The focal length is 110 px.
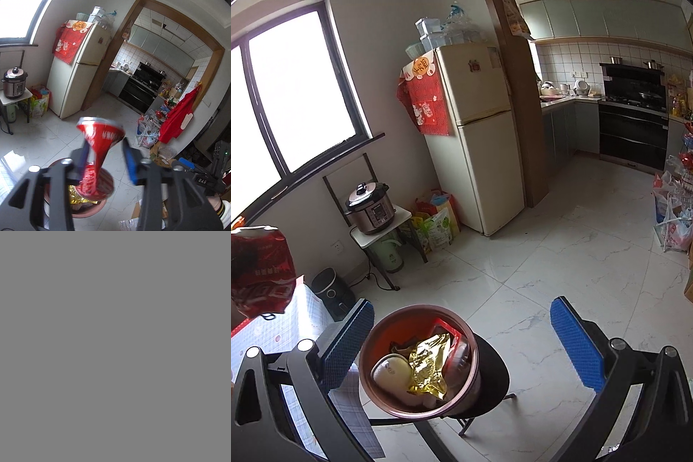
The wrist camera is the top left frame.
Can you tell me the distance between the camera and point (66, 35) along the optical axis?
0.973 metres

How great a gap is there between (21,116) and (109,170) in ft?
4.512

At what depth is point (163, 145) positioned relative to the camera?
5.395 feet

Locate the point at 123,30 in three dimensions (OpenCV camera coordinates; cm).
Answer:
(15.2, -125.8, 127.1)

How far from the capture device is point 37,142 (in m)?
0.988

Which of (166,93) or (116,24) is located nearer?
(116,24)

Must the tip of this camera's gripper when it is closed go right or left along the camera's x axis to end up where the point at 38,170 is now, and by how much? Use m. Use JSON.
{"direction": "left", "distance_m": 0.047}

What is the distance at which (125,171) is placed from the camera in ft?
4.317

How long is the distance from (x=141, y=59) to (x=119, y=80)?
3.418 ft

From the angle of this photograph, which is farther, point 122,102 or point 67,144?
point 122,102

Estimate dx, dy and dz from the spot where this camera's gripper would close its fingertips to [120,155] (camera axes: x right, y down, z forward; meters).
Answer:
(0.097, 0.551, 1.380)

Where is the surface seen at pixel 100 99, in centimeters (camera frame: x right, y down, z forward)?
(-37.1, -38.7, 262.4)

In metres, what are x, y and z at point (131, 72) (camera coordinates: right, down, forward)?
(0.530, -1.346, 3.243)

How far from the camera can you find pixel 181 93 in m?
2.281

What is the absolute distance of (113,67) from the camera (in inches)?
109.30

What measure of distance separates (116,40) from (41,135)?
64.87 inches

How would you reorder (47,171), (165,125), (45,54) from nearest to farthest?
(47,171) → (45,54) → (165,125)

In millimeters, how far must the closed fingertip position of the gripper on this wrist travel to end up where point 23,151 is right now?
1206

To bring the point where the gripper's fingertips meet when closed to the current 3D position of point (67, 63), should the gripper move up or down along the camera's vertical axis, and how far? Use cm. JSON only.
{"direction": "up", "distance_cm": 63.8}

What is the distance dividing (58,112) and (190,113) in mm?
1944

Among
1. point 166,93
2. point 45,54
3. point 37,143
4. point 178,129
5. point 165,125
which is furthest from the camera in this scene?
point 166,93

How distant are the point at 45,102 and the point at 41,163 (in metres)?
0.837

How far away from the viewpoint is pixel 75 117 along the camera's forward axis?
1.681 m

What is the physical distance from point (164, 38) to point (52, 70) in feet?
9.653

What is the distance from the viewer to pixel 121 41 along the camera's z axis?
1.468 m

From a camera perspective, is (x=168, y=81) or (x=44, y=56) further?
(x=168, y=81)

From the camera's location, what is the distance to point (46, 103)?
1.297 m
